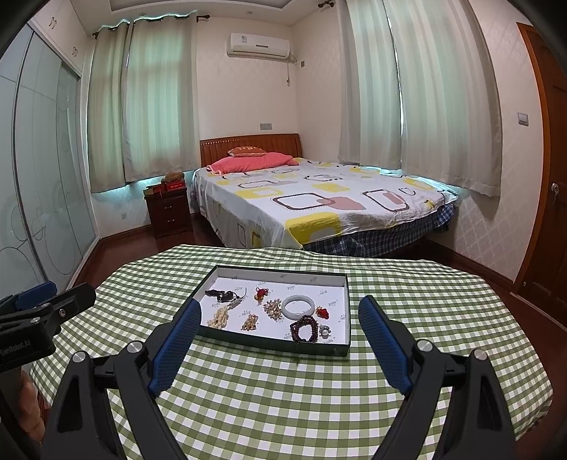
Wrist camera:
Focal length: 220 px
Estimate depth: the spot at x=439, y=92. 43 in
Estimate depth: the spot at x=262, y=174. 71 in
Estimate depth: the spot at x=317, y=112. 97 in
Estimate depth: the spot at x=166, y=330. 3 in
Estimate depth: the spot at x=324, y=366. 12 in
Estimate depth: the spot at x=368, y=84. 64 in
